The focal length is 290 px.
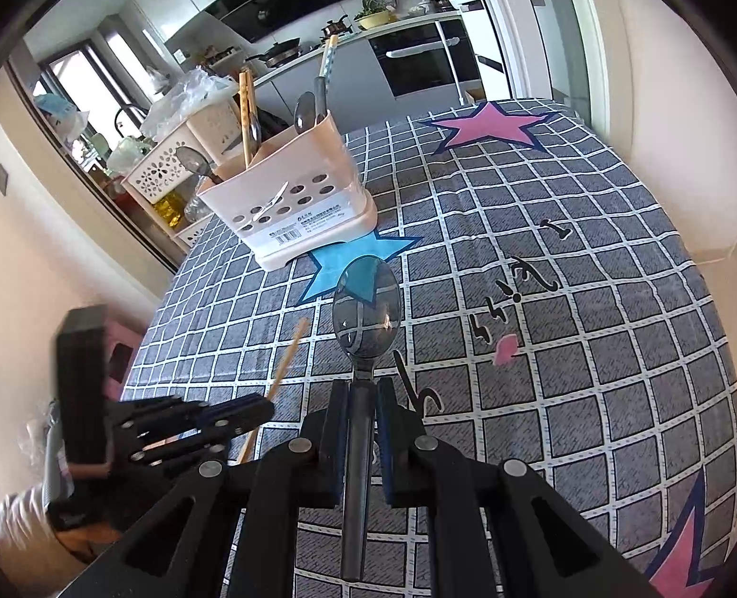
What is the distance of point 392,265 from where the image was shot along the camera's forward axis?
272mm

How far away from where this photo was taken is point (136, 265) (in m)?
0.796

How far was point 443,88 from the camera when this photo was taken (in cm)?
148.7

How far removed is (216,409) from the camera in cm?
17.0

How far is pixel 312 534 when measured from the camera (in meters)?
0.150

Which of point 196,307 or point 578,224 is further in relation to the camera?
point 196,307

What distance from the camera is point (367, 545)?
136 mm

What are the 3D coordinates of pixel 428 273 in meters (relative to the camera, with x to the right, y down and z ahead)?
(0.052, -0.022, 0.250)

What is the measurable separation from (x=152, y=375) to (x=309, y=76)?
6.269 ft

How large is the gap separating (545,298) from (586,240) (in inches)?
3.21

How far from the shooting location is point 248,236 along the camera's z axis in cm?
30.5

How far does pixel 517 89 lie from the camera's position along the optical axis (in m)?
0.409

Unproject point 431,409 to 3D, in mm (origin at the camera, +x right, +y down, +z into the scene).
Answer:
(42, 72, 180)

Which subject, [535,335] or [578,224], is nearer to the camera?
[535,335]

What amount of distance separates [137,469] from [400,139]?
0.526 meters

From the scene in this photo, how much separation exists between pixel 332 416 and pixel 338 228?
24.5cm

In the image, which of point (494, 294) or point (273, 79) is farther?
point (273, 79)
